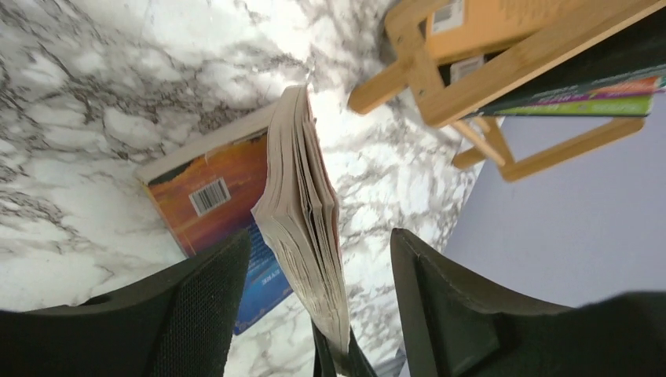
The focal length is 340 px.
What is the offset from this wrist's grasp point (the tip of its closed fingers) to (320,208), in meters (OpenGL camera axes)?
(0.000, 0.011, -0.012)

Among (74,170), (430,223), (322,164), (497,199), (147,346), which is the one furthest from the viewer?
(497,199)

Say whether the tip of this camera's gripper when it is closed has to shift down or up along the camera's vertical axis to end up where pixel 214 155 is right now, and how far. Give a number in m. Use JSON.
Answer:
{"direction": "up", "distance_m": 0.047}

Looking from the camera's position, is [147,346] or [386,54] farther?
[386,54]

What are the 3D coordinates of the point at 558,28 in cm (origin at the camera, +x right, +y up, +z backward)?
(17.4, 12.9, -26.5)

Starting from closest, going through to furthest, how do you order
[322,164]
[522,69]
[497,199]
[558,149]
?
[322,164], [522,69], [558,149], [497,199]

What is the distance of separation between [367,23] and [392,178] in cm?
23.1

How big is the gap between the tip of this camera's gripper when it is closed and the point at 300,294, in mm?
73

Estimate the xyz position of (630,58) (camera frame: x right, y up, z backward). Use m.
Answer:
(0.226, 0.103, -0.259)

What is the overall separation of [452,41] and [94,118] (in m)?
0.310

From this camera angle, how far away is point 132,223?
0.265 m

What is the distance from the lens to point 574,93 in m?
0.298

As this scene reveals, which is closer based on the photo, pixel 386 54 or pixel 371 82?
pixel 371 82

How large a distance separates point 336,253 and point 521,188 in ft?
2.376

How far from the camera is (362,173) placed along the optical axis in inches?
18.15

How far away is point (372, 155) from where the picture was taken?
18.16 inches

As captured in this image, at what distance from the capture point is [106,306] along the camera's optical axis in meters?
0.066

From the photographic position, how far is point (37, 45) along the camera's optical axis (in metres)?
0.191

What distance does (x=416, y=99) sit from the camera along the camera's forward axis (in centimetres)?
33.5

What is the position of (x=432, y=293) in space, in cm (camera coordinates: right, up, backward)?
(2.5, -2.6, -8.9)

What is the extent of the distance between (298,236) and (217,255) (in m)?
0.066

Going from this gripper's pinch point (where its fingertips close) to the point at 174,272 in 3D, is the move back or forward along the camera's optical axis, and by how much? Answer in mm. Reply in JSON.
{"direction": "back", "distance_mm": 55}

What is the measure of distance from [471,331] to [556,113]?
0.422 metres

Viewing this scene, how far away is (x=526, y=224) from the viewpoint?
0.752 meters

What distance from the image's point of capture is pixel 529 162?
0.571 meters

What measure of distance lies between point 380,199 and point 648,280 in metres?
0.535

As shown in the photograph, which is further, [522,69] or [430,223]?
[430,223]
